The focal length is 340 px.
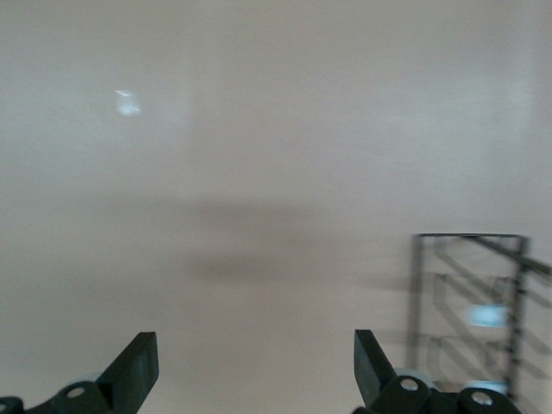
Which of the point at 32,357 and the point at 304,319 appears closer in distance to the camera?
the point at 304,319

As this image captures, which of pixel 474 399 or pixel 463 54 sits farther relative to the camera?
pixel 463 54

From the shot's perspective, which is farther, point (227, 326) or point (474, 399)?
point (227, 326)

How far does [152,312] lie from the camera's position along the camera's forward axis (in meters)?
0.495

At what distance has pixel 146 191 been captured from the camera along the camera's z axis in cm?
47.0

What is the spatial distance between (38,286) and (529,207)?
0.701 meters

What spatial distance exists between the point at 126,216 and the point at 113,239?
0.136ft

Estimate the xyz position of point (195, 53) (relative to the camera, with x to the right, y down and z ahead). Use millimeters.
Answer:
(-109, -207, 436)

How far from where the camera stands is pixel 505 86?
398 millimetres

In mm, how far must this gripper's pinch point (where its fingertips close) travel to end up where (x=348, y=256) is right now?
303

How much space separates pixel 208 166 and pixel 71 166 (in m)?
0.205

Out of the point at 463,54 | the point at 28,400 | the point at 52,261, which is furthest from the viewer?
the point at 28,400

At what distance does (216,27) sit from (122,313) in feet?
1.406

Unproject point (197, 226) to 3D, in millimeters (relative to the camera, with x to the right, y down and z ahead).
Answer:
(-113, 22, 468)

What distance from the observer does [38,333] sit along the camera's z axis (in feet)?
1.718

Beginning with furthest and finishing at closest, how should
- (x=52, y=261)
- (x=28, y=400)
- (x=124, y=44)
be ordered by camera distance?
(x=28, y=400) > (x=52, y=261) > (x=124, y=44)

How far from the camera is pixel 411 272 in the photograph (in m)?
0.441

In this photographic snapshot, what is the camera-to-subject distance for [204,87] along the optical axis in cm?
44.1

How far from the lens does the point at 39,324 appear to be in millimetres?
521

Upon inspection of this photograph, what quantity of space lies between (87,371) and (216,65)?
50.2 centimetres

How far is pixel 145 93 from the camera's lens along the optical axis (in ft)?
1.480

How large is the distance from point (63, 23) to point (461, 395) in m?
0.584

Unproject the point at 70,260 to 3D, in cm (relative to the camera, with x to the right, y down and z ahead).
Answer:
(-31.4, 7.4, 49.9)

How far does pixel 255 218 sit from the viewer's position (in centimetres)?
45.6

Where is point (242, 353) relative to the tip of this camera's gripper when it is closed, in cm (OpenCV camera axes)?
(-4.2, 14.6, 32.2)

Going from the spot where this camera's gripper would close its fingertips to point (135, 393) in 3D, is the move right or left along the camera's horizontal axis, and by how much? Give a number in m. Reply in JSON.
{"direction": "left", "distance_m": 0.044}

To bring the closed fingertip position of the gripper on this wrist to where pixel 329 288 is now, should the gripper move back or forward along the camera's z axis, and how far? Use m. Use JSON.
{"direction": "forward", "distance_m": 0.293}
